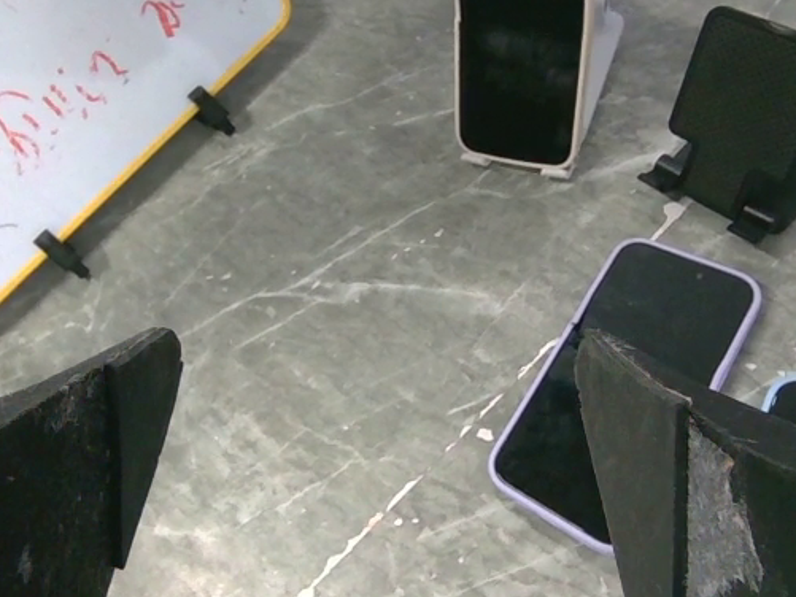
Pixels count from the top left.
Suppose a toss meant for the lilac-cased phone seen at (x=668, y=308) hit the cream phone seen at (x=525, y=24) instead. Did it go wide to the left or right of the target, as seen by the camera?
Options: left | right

left

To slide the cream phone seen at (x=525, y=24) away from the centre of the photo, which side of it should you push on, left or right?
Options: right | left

left

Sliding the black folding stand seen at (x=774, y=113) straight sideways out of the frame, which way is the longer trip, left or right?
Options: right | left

left

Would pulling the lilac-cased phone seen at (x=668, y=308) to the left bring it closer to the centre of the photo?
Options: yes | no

yes

